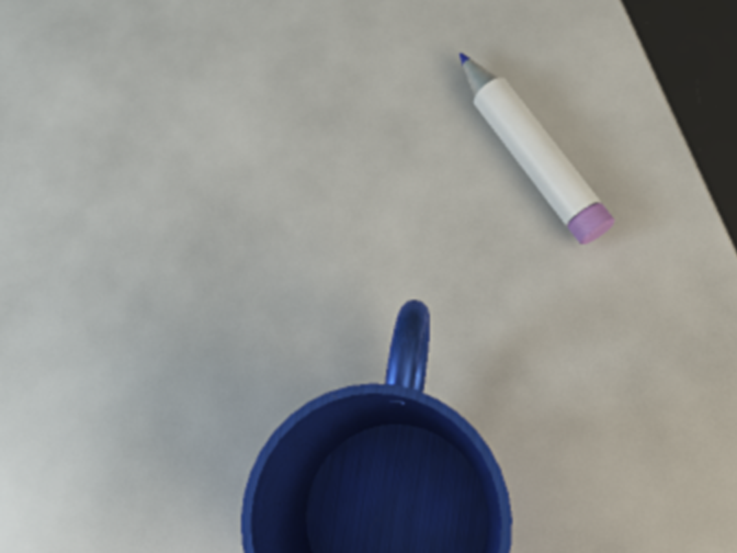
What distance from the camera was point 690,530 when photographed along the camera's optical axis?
284 millimetres

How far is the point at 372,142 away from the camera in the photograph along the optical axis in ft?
1.142

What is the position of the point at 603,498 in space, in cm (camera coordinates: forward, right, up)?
(29.1, 9.2, -8.7)

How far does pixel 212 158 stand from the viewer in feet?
1.163

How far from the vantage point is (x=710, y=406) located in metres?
0.297

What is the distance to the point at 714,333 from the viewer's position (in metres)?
0.305

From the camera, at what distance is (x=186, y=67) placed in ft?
1.219

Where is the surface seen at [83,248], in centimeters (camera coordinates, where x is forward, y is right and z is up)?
(34.8, -13.4, 1.3)

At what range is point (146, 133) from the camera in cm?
36.3

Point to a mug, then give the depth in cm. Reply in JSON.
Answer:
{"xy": [377, 517], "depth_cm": 29.4}

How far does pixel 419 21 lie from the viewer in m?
0.365

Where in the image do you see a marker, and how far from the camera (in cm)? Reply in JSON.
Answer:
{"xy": [537, 155], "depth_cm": 31.9}
